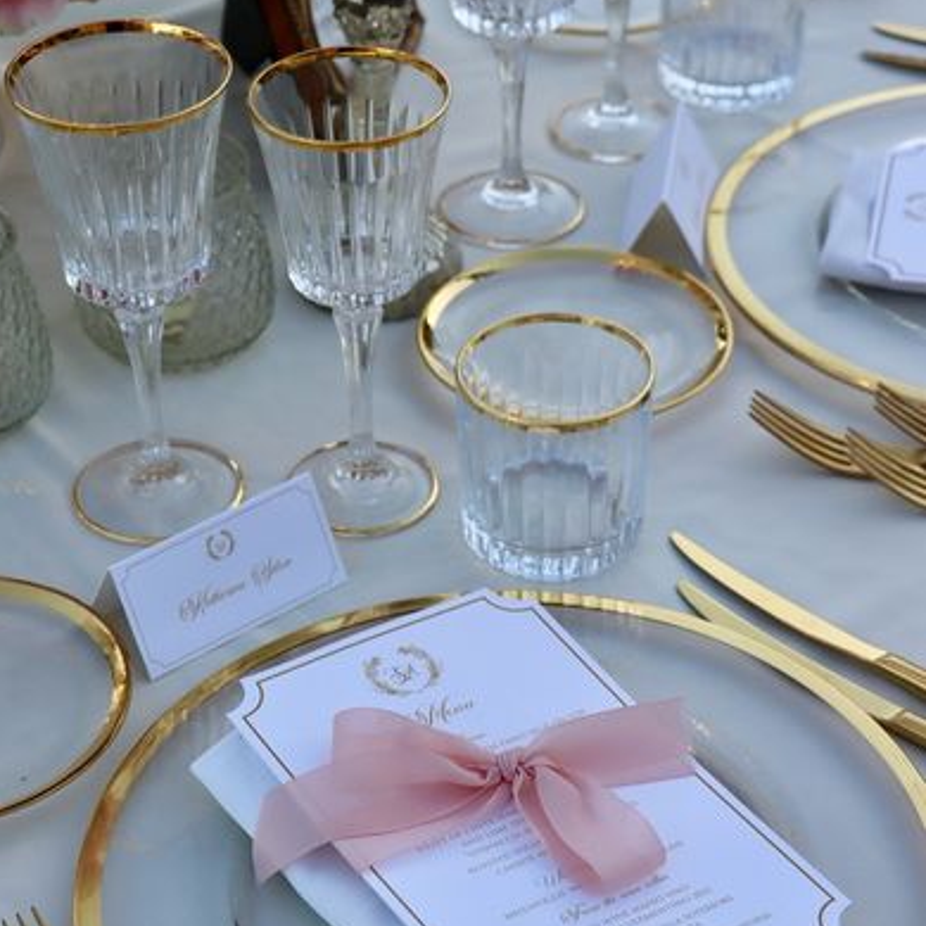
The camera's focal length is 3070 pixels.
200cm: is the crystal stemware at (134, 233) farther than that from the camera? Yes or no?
No
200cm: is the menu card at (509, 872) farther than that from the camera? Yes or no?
No
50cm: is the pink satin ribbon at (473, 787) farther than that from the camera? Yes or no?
Yes
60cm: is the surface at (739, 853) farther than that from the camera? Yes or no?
Yes
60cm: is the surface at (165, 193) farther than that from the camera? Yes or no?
Yes
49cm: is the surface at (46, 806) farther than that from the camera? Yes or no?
Yes
